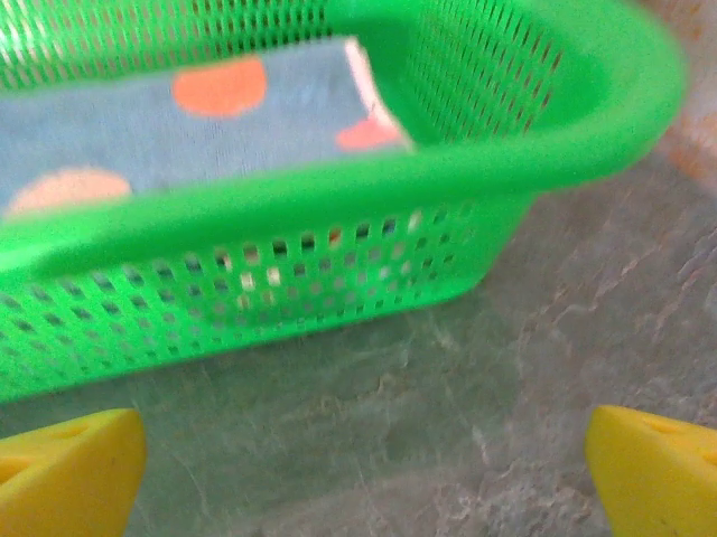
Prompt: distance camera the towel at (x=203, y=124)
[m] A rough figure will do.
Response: 0.19 m.

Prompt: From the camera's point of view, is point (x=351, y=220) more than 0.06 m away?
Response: Yes.

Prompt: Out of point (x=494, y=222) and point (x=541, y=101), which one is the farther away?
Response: Point (x=541, y=101).

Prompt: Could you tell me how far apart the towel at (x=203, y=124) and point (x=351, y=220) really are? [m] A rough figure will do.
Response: 0.13 m.

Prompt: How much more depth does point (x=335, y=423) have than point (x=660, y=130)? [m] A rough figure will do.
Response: 0.05 m.

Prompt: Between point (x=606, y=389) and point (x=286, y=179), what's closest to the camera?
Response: Point (x=286, y=179).

